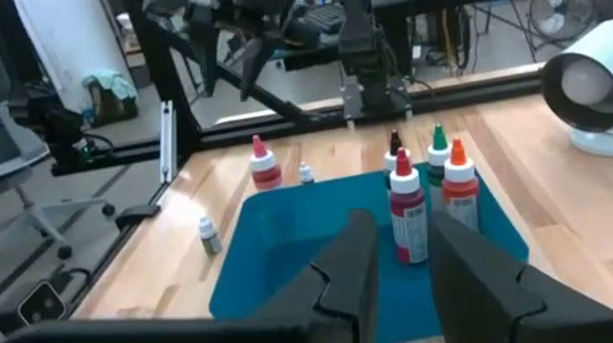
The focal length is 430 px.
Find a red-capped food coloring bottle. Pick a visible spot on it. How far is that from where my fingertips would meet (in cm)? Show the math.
Where the fingertips would meet: pixel (402, 225), depth ≈ 10.9 cm
Red-capped food coloring bottle: pixel (408, 208), depth ≈ 40.3 cm
Forward = object depth − fingertip depth = 40.3 − 10.9 = 29.4 cm
Right of the fingertips ≈ 3.4 cm
Down from the fingertips ≈ 3.5 cm
Straight-line distance = √(forward² + right² + down²) = √(29.4² + 3.4² + 3.5²) = 29.8 cm
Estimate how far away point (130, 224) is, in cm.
61.7
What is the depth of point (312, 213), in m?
0.495
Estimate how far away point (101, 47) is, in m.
3.974
